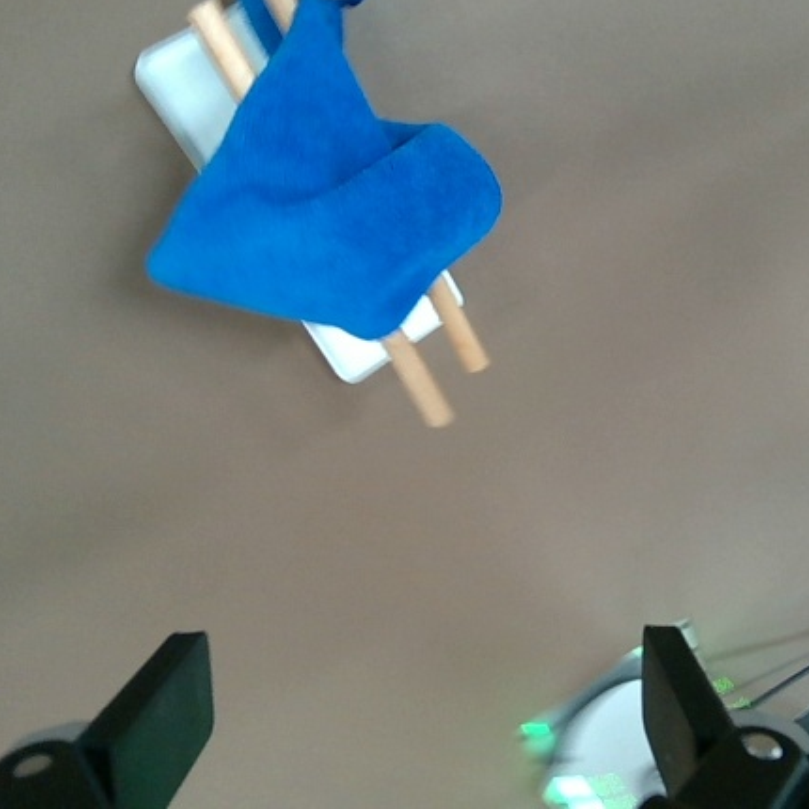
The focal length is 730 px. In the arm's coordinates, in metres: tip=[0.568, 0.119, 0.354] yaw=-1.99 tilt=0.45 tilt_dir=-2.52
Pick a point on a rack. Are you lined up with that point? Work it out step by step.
Rack: at (174, 79)
Where the gripper would land: (249, 311)
Error right in the picture ~ -0.028 m
Error up in the picture ~ 0.144 m
Picture right, in the arm's axes = (cos(yaw), sin(yaw)) = (cos(-1.99), sin(-1.99)) = (-0.407, -0.913)
Picture up, in the arm's axes = (-sin(yaw), cos(yaw)) = (0.913, -0.407)
Move = error right * picture right + error up * picture up = -0.028 * (-0.407, -0.913) + 0.144 * (0.913, -0.407) = (0.143, -0.033) m
New position = tip + move = (0.568, 0.119) + (0.143, -0.033) = (0.711, 0.086) m
Distance to move = sqrt(0.143**2 + (-0.033)**2) = 0.147 m
Lined up (within 0.02 m)? 0.147 >= 0.02, so no
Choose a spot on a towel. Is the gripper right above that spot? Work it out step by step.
Towel: at (322, 200)
Where the gripper would land: (249, 311)
Error right in the picture ~ 0.026 m
Error up in the picture ~ 0.081 m
Picture right, in the arm's axes = (cos(yaw), sin(yaw)) = (cos(-1.99), sin(-1.99)) = (-0.407, -0.913)
Picture up, in the arm's axes = (-sin(yaw), cos(yaw)) = (0.913, -0.407)
Move = error right * picture right + error up * picture up = 0.026 * (-0.407, -0.913) + 0.081 * (0.913, -0.407) = (0.063, -0.057) m
New position = tip + move = (0.568, 0.119) + (0.063, -0.057) = (0.631, 0.062) m
Distance to move = sqrt(0.063**2 + (-0.057)**2) = 0.085 m
Lined up (within 0.02 m)? 0.085 >= 0.02, so no
